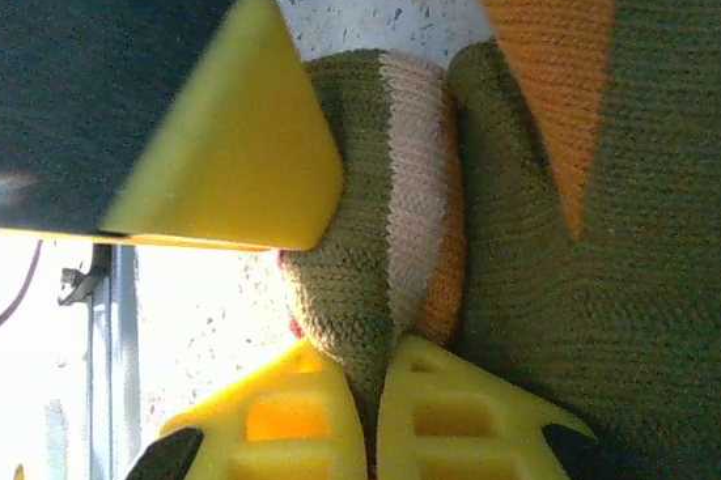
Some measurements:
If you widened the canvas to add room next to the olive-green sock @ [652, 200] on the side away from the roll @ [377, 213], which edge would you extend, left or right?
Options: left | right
right
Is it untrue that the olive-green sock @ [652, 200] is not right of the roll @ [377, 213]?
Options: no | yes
yes
